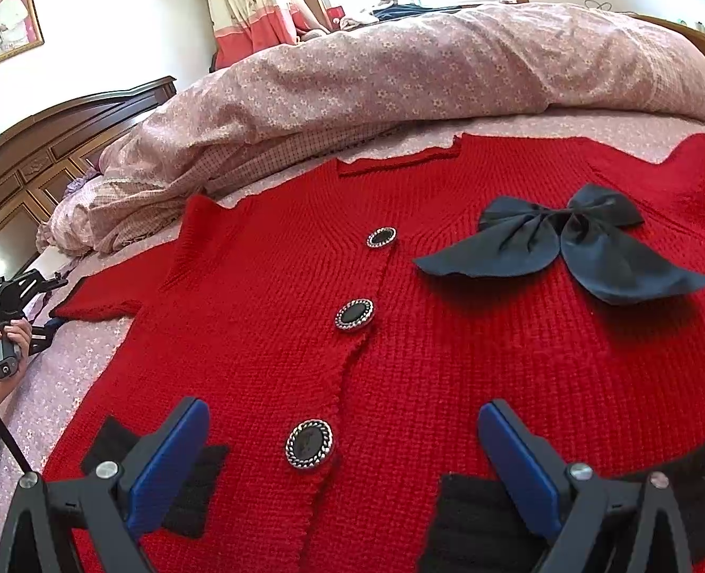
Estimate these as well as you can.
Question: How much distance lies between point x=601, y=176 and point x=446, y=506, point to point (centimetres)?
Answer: 24.2 centimetres

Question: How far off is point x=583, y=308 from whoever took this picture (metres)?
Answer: 0.117 metres

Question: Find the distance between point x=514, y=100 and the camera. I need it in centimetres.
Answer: 33.4 centimetres

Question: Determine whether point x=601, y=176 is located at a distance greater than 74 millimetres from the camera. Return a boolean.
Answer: True

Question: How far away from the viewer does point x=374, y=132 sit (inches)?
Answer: 15.5 inches

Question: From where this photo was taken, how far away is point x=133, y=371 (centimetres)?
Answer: 17.9 centimetres

